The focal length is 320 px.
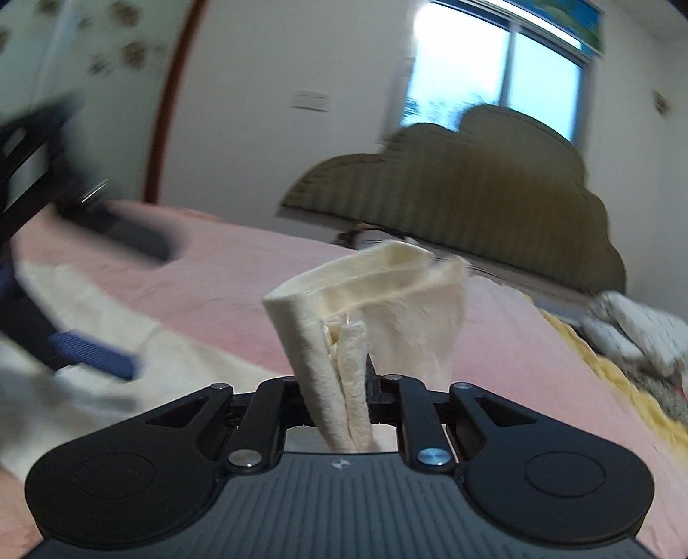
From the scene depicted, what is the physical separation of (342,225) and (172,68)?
50.45 inches

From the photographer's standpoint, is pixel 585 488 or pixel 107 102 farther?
pixel 107 102

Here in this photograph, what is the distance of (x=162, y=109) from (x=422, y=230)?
58.90 inches

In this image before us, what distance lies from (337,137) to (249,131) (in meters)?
0.437

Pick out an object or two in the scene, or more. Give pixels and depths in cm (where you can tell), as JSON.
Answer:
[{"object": "headboard", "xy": [473, 181], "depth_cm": 137.4}, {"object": "pink bedsheet", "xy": [206, 275], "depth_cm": 46.7}, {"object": "window", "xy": [494, 72]}]

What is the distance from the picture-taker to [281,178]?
1.470 metres

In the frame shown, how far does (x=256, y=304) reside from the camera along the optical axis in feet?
1.371

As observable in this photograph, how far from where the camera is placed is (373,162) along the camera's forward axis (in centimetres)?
139.3

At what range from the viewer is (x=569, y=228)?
139.7 cm

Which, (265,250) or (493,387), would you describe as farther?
(265,250)

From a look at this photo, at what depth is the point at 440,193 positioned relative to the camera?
1409 mm

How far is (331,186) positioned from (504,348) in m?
1.183

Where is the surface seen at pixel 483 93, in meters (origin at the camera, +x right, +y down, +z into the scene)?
(0.714, -0.995, 1.305)

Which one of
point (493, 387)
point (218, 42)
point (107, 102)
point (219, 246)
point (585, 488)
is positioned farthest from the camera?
point (218, 42)

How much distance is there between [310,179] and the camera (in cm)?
143.7

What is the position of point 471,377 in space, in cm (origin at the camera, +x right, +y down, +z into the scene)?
(15.5, 10.8, 35.6)

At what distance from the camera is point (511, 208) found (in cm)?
139.7

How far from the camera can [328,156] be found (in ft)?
4.676
